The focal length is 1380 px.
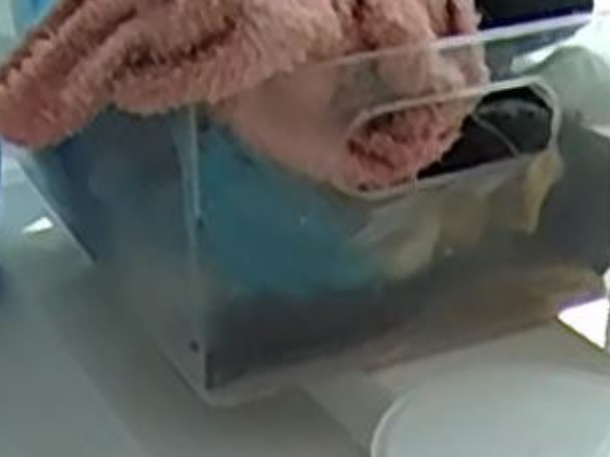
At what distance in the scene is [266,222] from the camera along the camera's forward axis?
1.667 feet

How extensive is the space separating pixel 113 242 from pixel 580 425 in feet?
0.74

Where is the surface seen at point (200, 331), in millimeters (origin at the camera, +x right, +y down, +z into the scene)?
(-40, 39, 525)

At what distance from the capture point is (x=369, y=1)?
0.50 m

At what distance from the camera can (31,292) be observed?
2.276 feet

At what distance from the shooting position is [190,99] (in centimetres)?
45.9

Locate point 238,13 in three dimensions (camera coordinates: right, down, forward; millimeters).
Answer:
(-22, -70, 449)

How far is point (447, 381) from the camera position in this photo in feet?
1.78

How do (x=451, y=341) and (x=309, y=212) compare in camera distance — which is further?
(x=451, y=341)

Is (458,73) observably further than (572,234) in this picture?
No

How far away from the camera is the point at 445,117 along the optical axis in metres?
0.53

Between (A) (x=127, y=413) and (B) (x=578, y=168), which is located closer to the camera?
(B) (x=578, y=168)

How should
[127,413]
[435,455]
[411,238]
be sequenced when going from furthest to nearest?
1. [127,413]
2. [411,238]
3. [435,455]

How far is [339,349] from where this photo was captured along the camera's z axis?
1.809 ft

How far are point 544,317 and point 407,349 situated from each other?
0.243ft

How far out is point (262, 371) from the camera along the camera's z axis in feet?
1.77

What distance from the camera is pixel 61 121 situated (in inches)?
19.04

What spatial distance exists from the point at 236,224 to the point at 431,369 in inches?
4.35

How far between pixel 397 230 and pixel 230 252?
0.302ft

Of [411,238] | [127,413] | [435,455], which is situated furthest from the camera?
[127,413]

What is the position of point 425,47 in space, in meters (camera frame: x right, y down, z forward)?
(0.045, -0.067, 0.510)

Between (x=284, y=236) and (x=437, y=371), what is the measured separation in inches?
3.52

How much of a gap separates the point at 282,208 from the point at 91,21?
9.7cm
